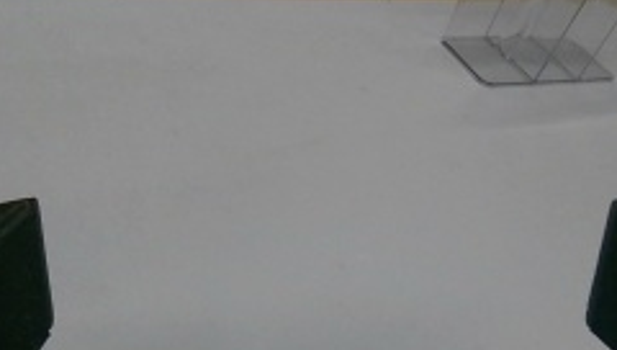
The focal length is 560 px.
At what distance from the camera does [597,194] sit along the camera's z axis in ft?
1.040

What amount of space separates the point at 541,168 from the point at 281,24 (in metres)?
0.185

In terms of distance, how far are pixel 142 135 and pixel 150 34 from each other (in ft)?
0.306

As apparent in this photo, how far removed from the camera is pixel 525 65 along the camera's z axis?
0.394m

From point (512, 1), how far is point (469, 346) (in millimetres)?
249

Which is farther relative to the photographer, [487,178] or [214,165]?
[487,178]

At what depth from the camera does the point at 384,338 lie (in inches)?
8.36

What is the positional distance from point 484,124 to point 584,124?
0.078m

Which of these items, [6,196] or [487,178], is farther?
[487,178]

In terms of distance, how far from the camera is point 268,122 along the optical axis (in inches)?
11.61

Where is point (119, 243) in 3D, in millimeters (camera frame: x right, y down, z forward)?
(-75, 27, 216)

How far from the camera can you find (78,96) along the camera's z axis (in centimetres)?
27.6

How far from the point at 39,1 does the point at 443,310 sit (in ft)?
0.945

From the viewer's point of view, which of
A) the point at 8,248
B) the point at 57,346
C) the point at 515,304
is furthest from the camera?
the point at 515,304

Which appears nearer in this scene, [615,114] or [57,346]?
[57,346]

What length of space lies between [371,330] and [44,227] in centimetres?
13.4

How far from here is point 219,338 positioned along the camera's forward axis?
0.642 ft

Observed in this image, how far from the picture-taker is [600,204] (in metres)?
0.310

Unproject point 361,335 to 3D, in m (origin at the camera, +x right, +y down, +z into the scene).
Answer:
(0.020, 0.061, 0.211)

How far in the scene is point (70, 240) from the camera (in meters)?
0.212

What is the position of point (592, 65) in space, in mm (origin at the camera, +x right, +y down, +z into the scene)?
(199, -76, 407)

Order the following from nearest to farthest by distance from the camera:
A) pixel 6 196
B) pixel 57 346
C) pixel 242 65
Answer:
pixel 57 346
pixel 6 196
pixel 242 65

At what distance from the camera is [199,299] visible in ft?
0.675
